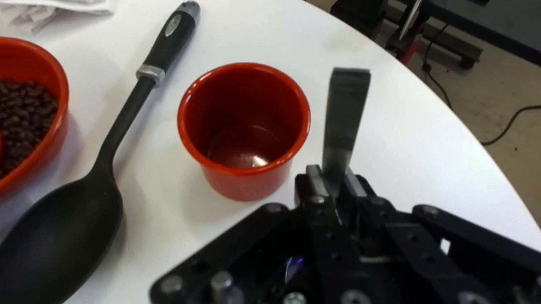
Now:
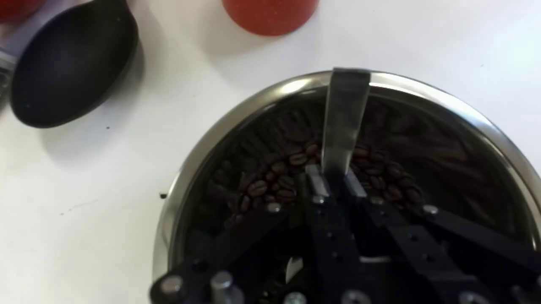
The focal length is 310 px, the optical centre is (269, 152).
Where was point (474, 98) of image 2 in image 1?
hidden
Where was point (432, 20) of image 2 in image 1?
[390, 180]
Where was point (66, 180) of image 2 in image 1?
out of view
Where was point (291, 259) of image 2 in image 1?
on the gripper
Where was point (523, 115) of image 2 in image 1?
hidden
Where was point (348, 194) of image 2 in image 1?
on the gripper
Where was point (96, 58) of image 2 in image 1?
[78, 238]
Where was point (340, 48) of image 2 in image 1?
hidden
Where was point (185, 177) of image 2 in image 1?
out of view
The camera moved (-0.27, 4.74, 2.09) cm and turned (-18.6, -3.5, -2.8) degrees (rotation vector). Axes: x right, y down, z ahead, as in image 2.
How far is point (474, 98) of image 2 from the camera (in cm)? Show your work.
In image 1: hidden, so can't triangulate
Depth by eye ≈ 23.9 cm
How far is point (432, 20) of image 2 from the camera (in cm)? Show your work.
In image 1: (390, 180)
Lens distortion: small
Corrected for the turn = (390, 180) rotated by (18.6, 3.5, 2.8) degrees = (416, 84)
Shift in y = 84 - 20 = 64 px
Pixels from centre = 84 - 152 = -68 px
Depth = (focal length × move down - pixels from centre × move ahead) / shift = (310 × 4.74 - (-68) × 2.09) / 64 = (1469.4 - (-142.12)) / 64 = 1611.52 / 64 = 25.2 cm
